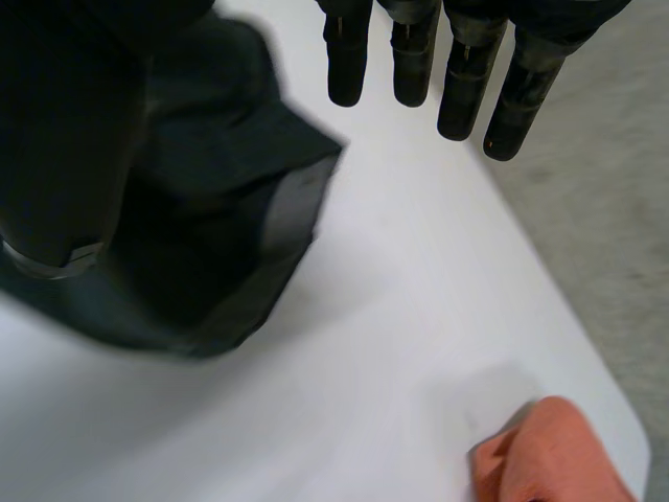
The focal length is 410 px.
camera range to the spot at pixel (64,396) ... 0.210m
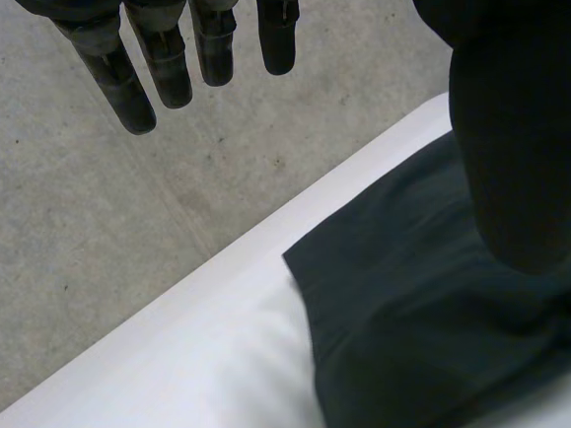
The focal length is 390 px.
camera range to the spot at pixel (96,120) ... 0.615m
